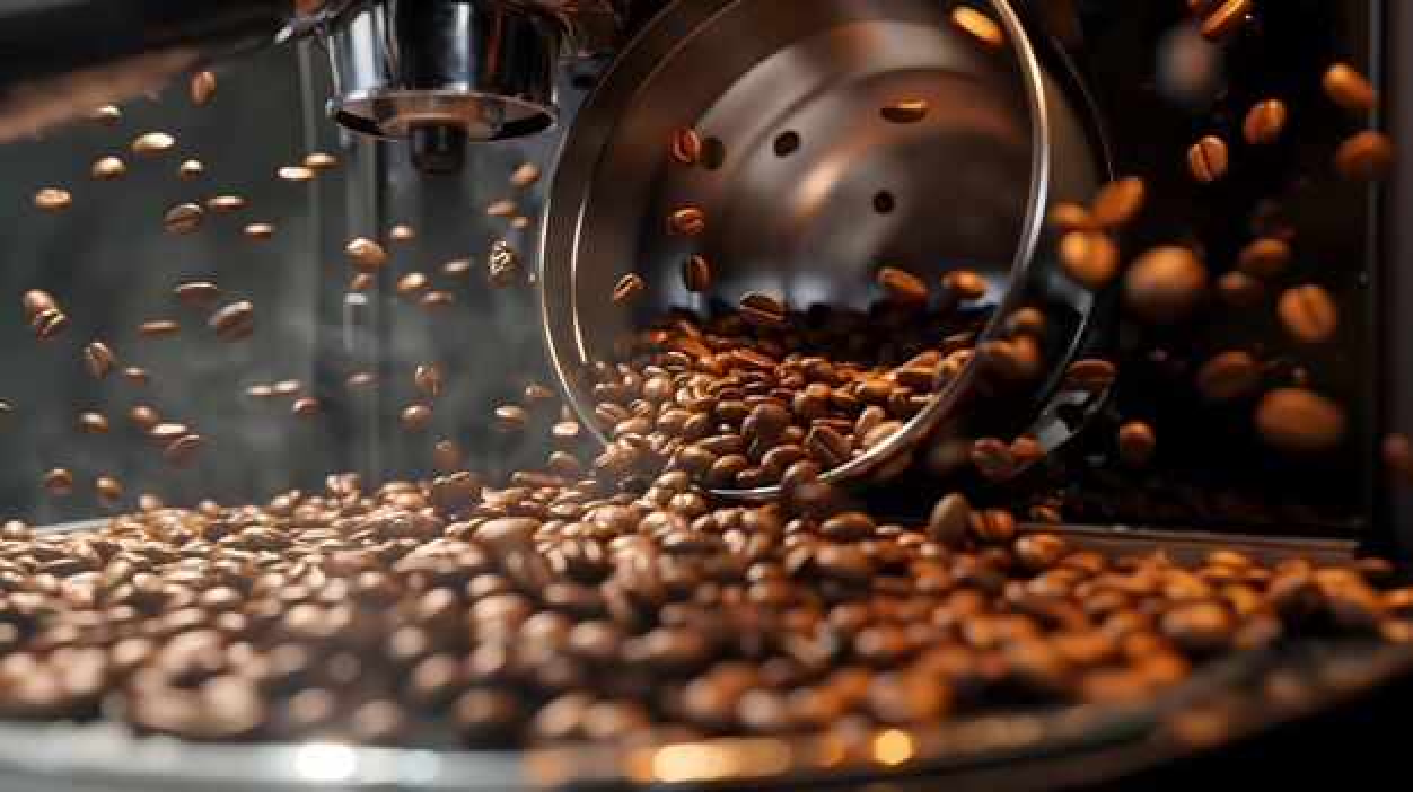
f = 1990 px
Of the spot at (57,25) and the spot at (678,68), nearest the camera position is the spot at (57,25).
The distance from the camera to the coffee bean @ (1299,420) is 24.4 cm.
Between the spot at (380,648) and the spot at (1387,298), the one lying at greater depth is the spot at (1387,298).
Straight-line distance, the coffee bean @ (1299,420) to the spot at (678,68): 11.8 cm.
